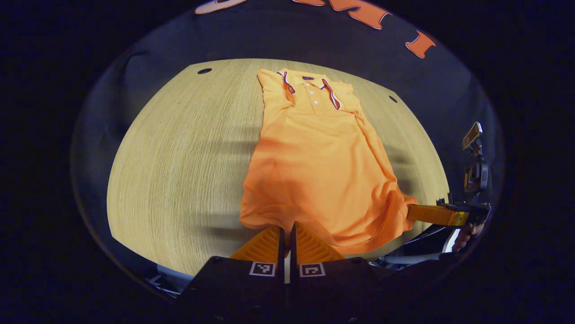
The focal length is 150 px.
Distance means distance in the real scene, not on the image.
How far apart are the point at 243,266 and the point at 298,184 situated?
155 mm

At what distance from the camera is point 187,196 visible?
6.80 inches

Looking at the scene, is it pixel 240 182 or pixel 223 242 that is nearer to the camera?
pixel 223 242

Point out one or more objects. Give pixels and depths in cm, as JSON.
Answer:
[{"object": "wooden table", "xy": [179, 157], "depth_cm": 19.9}]

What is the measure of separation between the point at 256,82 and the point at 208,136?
0.810 ft

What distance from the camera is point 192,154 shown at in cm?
20.7

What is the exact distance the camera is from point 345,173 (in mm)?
230

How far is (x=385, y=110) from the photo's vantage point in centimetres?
39.6

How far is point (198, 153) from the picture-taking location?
0.21m

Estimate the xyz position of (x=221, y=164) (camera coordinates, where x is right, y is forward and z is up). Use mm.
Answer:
(-104, 209, 0)

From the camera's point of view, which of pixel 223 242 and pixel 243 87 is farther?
pixel 243 87

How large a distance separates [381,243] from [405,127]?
475 mm

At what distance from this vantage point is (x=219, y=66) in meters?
0.40

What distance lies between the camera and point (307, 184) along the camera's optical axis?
209mm

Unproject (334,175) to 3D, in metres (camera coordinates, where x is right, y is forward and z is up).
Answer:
(0.078, 0.225, -0.019)

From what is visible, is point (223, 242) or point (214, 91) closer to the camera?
point (223, 242)

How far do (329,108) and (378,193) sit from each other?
0.817ft

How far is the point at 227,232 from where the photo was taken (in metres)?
0.16
